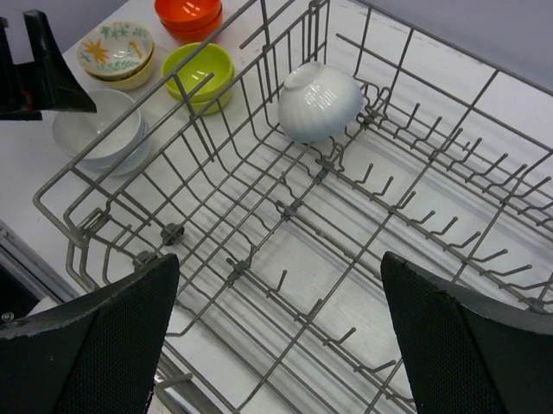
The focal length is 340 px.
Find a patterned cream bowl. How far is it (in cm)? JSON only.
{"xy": [114, 52], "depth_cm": 59.3}
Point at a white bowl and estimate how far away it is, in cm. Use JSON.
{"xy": [321, 98], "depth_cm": 42.3}
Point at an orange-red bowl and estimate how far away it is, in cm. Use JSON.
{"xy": [179, 15], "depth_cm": 60.7}
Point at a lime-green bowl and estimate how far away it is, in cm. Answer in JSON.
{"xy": [213, 60], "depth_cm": 55.4}
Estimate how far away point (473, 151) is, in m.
0.502
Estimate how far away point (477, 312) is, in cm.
8.0
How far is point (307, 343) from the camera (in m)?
0.416
